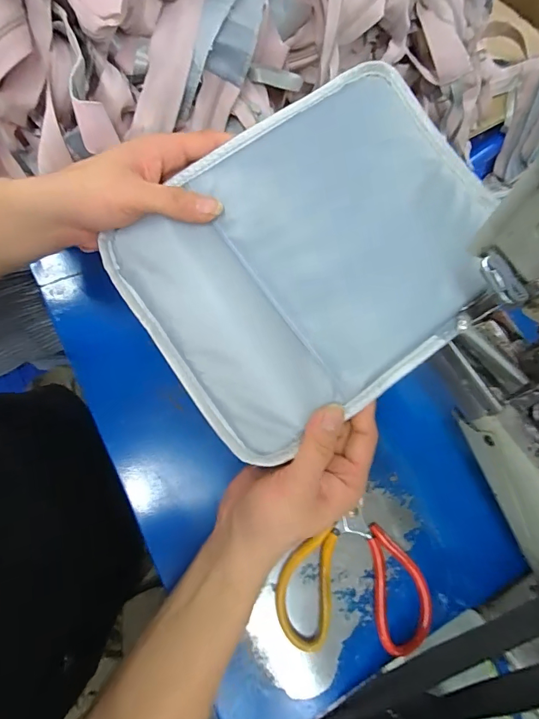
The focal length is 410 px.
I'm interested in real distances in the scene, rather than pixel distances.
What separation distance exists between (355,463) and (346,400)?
4.6 centimetres

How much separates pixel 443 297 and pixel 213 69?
301 mm

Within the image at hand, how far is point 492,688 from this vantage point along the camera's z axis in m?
0.321

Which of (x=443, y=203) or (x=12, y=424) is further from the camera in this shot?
(x=12, y=424)

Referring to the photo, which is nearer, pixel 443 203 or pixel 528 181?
pixel 528 181

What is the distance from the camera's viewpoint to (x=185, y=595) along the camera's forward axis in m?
0.299

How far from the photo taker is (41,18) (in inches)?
13.81

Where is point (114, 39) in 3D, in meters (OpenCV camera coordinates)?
(-0.137, -0.283, 0.366)

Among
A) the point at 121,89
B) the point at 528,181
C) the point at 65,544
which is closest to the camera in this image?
the point at 528,181

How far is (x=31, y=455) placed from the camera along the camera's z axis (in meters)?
0.577

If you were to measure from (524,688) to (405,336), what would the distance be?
27.3 cm

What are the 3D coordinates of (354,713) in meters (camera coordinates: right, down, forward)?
(0.070, 0.293, 0.343)

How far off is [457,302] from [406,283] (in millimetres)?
41

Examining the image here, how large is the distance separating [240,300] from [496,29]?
850mm

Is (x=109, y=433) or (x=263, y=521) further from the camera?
(x=109, y=433)

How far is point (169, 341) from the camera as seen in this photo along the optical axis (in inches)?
12.21

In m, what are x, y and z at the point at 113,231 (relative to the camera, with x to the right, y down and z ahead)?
(-0.117, -0.096, 0.311)

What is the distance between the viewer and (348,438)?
0.307 meters

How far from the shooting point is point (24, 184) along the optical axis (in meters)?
0.298

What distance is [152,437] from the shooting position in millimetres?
615

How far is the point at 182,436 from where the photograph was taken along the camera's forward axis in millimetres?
621

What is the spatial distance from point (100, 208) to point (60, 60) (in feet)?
0.633

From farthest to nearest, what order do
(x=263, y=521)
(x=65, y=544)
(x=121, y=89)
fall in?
(x=65, y=544) → (x=121, y=89) → (x=263, y=521)
